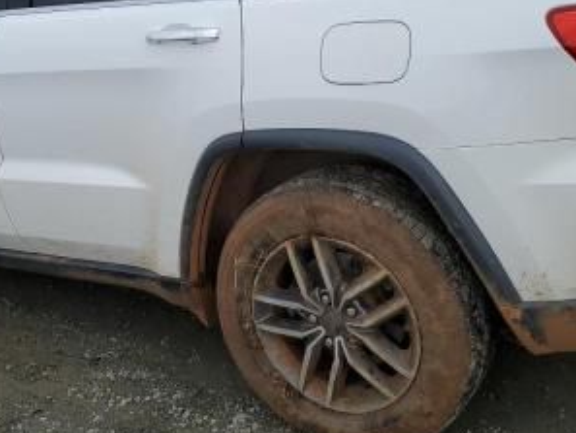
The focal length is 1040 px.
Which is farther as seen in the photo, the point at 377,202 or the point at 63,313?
the point at 63,313

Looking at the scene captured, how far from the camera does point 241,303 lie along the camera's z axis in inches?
129

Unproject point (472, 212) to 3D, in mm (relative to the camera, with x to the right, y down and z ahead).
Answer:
(487, -12, 2777)

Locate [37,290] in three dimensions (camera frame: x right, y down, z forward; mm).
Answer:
(-1127, 330, 4683)

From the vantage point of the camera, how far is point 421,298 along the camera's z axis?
294cm

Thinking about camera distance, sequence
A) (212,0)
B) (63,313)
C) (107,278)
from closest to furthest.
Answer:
(212,0) < (107,278) < (63,313)

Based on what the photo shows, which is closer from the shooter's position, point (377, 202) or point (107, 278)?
point (377, 202)

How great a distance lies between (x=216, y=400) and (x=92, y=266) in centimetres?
63

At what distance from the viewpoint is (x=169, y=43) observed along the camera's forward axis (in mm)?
3102

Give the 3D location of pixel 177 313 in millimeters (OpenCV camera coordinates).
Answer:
(-458, 397, 4323)

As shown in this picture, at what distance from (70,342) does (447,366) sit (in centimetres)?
176

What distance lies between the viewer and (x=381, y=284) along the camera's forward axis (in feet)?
10.1

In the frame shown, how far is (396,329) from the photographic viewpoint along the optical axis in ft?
10.4

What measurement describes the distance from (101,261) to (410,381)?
1164mm

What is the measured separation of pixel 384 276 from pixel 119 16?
116 cm

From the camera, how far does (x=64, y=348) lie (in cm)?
412

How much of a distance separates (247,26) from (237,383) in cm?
137

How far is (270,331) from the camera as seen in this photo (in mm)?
3282

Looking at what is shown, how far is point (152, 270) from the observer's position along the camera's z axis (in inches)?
137

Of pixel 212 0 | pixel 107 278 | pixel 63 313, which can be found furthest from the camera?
pixel 63 313

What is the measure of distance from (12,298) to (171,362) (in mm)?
1077

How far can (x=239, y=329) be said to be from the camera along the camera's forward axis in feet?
10.9
